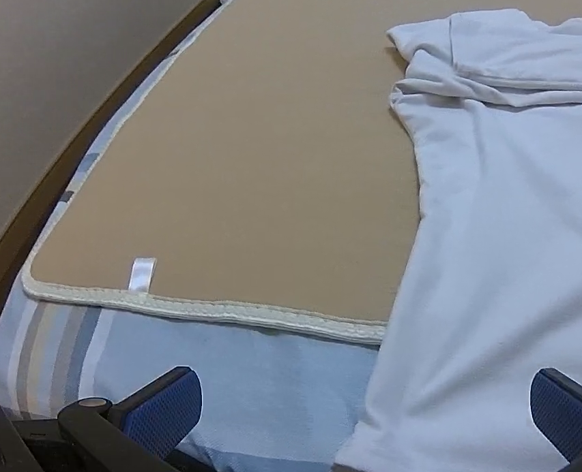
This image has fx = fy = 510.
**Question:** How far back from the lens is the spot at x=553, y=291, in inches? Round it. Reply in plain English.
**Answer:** 11 inches or so.

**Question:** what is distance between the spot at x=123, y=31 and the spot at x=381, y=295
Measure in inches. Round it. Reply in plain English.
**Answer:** I get 67 inches.

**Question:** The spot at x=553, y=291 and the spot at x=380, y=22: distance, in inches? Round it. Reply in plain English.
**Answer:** About 19 inches, straight-line.

